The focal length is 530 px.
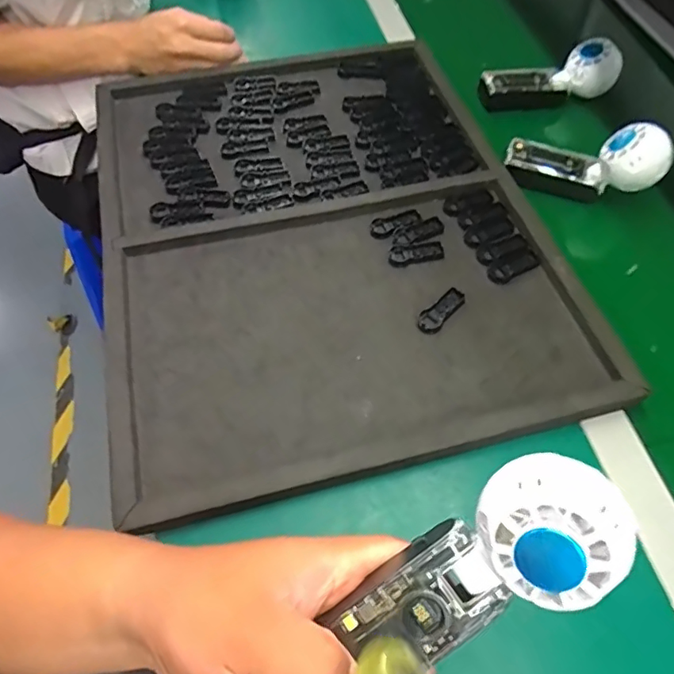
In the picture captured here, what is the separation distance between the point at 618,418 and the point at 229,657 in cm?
36.7

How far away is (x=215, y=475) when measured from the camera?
39.4 cm

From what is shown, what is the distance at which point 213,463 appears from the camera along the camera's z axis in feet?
1.326

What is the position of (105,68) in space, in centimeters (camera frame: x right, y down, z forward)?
(-29.9, -34.7, 68.5)

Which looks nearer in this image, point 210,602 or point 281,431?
point 210,602

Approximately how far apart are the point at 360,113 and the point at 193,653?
0.587m

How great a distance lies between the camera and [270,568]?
0.821ft

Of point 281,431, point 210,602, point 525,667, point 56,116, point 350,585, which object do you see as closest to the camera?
point 210,602

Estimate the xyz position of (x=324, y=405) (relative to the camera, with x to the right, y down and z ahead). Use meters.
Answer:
(-0.010, 0.057, 0.440)

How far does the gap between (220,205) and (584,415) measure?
40.2cm

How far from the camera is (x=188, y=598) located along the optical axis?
0.241 metres

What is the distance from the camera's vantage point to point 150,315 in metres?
0.479

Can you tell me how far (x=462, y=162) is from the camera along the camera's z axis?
0.596 m

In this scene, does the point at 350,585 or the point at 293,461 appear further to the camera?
the point at 293,461

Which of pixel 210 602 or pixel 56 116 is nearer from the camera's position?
pixel 210 602

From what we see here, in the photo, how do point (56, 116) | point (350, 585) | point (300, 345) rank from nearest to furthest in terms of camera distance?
point (350, 585), point (300, 345), point (56, 116)

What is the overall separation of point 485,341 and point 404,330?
0.073 m

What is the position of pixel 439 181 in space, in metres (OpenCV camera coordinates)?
(0.112, -0.168, 0.576)

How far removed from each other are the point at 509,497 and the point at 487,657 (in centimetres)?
19.7

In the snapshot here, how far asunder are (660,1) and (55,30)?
45.47 inches

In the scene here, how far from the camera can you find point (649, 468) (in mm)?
430

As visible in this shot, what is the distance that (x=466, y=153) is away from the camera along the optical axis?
608 millimetres

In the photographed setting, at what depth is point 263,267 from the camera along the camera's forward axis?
0.529m
